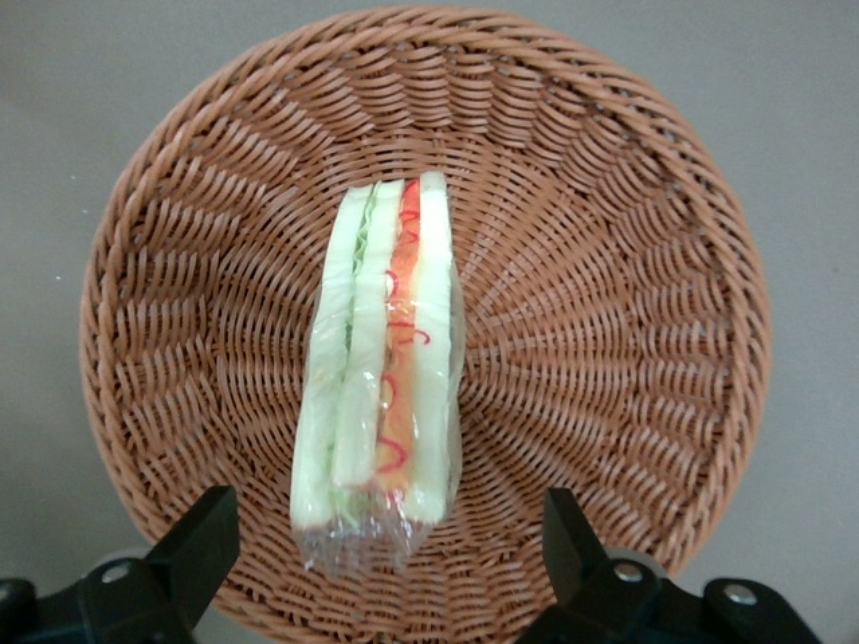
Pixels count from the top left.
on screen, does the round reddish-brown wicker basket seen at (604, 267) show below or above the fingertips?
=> Above.
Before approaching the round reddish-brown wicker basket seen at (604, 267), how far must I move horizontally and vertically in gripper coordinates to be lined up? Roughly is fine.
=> 4 inches right / 3 inches up.
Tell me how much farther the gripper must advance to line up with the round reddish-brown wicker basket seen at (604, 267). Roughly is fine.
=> 4 inches.
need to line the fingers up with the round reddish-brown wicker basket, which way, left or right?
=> Right.
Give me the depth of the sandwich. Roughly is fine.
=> 7 inches.
